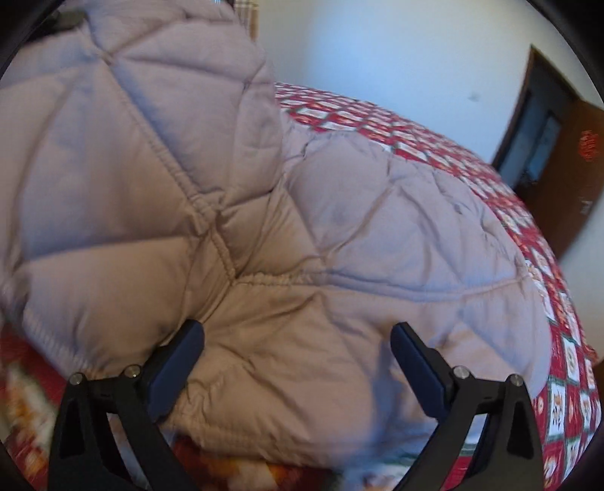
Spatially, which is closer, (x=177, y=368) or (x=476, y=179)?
(x=177, y=368)

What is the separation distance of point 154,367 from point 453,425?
95 millimetres

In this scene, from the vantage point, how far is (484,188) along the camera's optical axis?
0.435 m

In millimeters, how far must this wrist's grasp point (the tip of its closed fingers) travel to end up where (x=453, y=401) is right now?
94

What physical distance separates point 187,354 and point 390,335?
3.62 inches

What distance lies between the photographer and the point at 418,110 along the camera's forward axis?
3.952 ft

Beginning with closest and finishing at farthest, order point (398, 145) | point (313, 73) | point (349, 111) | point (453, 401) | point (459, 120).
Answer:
point (453, 401), point (398, 145), point (349, 111), point (459, 120), point (313, 73)

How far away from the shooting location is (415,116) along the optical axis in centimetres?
123.6

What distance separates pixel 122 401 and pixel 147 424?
0.013 meters

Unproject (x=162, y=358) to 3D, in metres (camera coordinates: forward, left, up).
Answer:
(0.069, 0.049, -0.036)

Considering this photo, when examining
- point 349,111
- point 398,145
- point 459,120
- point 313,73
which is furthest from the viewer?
point 313,73

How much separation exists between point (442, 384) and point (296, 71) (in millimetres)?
2051

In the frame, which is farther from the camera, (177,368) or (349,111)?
(349,111)

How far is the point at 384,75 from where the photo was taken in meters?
1.191

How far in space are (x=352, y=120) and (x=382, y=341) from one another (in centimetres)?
62.8

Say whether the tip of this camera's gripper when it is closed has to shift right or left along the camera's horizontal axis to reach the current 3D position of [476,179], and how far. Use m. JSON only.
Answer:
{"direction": "right", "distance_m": 0.508}

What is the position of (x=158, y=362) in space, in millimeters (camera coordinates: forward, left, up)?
(67, 49, -37)

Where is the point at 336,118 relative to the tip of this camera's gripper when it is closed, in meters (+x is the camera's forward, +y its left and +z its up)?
(0.397, -0.109, 0.410)

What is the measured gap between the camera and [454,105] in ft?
3.573

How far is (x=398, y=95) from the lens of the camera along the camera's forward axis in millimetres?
1210

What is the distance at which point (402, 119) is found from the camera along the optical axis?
85.2cm

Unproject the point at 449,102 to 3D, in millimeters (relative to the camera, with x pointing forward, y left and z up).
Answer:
(1090, -1102, 1124)

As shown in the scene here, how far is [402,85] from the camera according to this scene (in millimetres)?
1168

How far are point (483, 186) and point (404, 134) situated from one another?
0.293 m

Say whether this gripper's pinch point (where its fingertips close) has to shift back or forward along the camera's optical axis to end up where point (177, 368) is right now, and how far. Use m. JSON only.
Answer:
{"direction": "back", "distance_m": 0.055}

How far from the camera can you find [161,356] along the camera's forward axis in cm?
7.0
